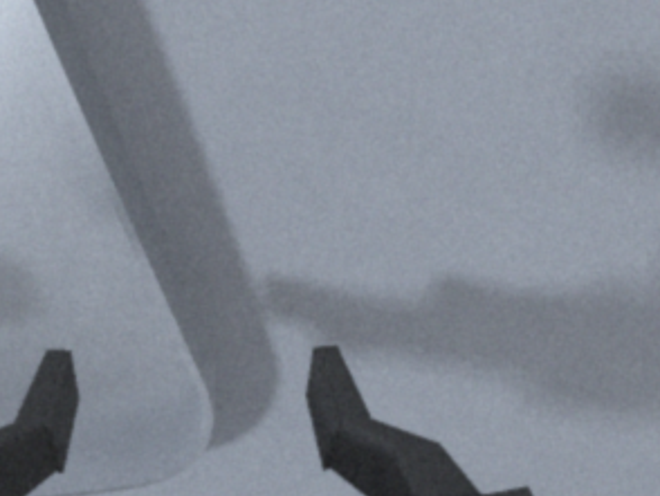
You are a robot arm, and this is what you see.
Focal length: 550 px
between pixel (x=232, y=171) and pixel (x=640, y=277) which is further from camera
Pixel (x=640, y=277).
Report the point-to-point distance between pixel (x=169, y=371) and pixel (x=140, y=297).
3.2 cm.
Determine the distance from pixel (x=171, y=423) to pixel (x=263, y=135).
11.2 cm.
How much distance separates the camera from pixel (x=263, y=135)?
15.1 cm.
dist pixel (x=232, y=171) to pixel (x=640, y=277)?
16.8 cm.
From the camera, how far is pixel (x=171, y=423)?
19.0 cm.
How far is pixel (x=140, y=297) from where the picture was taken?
16.4 cm.
